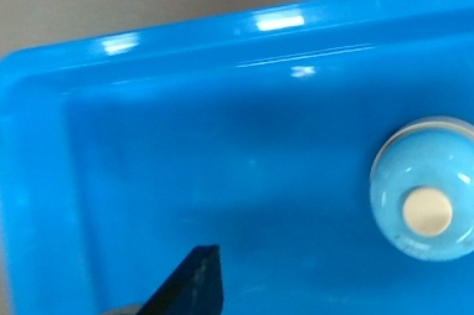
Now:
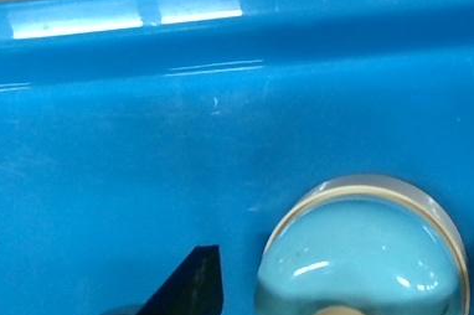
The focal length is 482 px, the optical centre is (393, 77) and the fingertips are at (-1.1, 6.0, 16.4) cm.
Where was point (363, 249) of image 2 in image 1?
[437, 158]
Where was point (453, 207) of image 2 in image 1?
out of view
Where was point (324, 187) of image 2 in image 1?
[408, 125]
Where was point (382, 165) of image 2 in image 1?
[445, 110]
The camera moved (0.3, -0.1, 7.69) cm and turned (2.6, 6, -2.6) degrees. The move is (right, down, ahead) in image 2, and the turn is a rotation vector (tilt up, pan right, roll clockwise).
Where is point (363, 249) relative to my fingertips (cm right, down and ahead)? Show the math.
In image 1: (437, 158)
Lens distortion: small
Corrected for the turn = (437, 158) rotated by (-2.6, -6, 2.6) degrees = (382, 181)
Parallax in y = 181 - 249 = -68 px
Pixels from centre = 181 - 77 = 104 px
Depth = (focal length * move down - pixels from centre * move ahead) / parallax = (482 * (-0.1) - 104 * 7.69) / (-68) = (-48.2 - 799.76) / (-68) = -847.96 / (-68) = 12.5 cm
Right of the camera = (x - centre x) * depth / focal length = (363 - 393) * 12.5 / 482 = -0.8 cm
Down from the camera = (y - centre y) * depth / focal length = (249 - 77) * 12.5 / 482 = 4.5 cm
Offset = (right, down, depth) - fingertips = (-0.8, 4.5, 12.5) - (-1.1, 6.0, 16.4) = (0.3, -1.5, -3.9) cm
Would closing now pinch that exact spot? no
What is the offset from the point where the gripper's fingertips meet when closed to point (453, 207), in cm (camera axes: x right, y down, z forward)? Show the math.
In image 1: out of view, so can't triangulate
Estimated depth ~ 15.1 cm
Right of the camera = (x - centre x) * depth / focal length = (453 - 393) * 15.1 / 482 = 1.9 cm
Down from the camera = (y - centre y) * depth / focal length = (207 - 77) * 15.1 / 482 = 4.1 cm
Offset = (right, down, depth) - fingertips = (1.9, 4.1, 15.1) - (-1.1, 6.0, 16.4) = (3.0, -1.9, -1.3) cm
Would closing now pinch that exact spot? no
